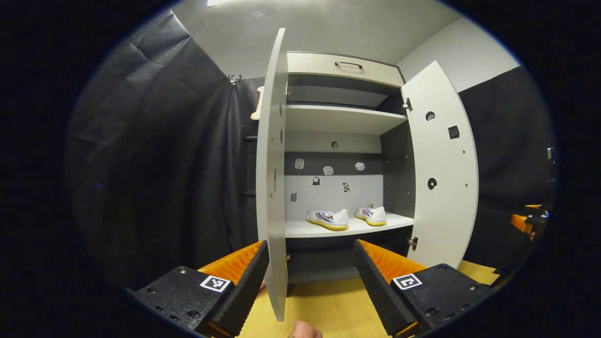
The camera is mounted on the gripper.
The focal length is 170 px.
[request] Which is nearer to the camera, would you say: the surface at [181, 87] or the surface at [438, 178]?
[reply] surface at [438, 178]
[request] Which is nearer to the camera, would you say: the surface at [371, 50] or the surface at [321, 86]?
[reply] surface at [321, 86]
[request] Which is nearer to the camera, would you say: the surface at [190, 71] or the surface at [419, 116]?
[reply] surface at [419, 116]
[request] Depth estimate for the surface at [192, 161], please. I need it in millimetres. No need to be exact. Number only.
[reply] 665
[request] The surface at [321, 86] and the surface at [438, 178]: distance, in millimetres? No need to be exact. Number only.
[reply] 563
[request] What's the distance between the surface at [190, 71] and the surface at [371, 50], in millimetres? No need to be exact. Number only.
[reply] 1459
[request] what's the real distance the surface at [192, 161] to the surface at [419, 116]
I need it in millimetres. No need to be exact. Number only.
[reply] 953
